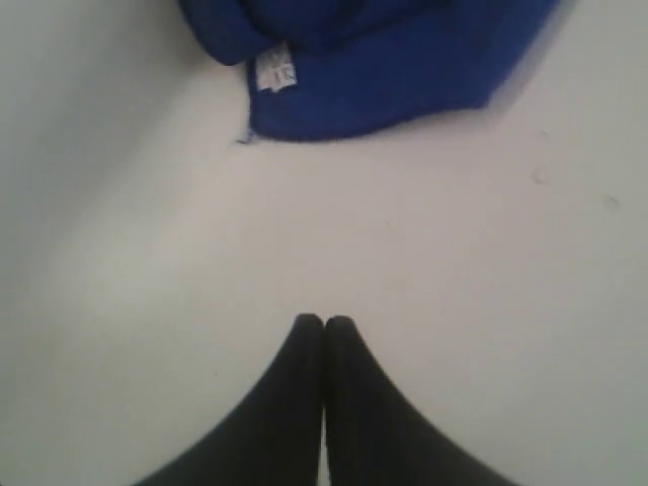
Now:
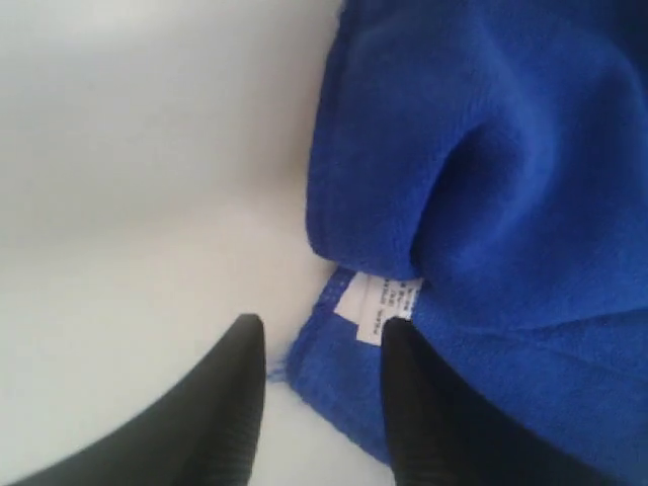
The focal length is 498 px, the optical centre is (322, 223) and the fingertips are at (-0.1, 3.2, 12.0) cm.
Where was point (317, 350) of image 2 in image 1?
[261, 113]
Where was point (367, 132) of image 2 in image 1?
out of view
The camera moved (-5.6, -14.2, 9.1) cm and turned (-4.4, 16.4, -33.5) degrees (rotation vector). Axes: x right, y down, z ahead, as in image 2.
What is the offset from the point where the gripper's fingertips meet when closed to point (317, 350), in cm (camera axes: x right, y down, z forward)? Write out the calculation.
Match in image 1: (261, 113)
Lens distortion: small
With the camera's turn undone = (261, 113) rotated by (4.4, -16.4, 33.5) degrees = (204, 7)
Disparity in y = 7 − 350 = -343 px
Pixels from centre = 7 − 223 = -216 px
Depth = (focal length × move down − pixels from centre × move ahead) ÷ disparity = (498 × (-14.2) − (-216) × 9.1) ÷ (-343) = (-7071.6 − (-1965.6)) ÷ (-343) = -5106 ÷ (-343) = 14.9 cm
Right of the camera = (x − centre x) × depth ÷ focal length = (317 − 322) × 14.9 ÷ 498 = -0.1 cm
Down from the camera = (y − centre y) × depth ÷ focal length = (350 − 223) × 14.9 ÷ 498 = 3.8 cm
From the fingertips = (right, down, depth) − fingertips = (-0.1, 3.8, 14.9) − (-0.1, 3.2, 12.0) = (0.0, 0.6, 2.9) cm
Between the fingers? no
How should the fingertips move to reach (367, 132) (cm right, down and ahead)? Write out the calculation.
Match in image 1: out of view, so can't triangulate
Estimated depth ≈ 14.1 cm
Right of the camera = (x − centre x) × depth ÷ focal length = (367 − 322) × 14.1 ÷ 498 = 1.3 cm
Down from the camera = (y − centre y) × depth ÷ focal length = (132 − 223) × 14.1 ÷ 498 = -2.6 cm
From the fingertips = (right, down, depth) − fingertips = (1.3, -2.6, 14.1) − (-0.1, 3.2, 12.0) = (1.4, -5.8, 2.1) cm
Between the fingers? no
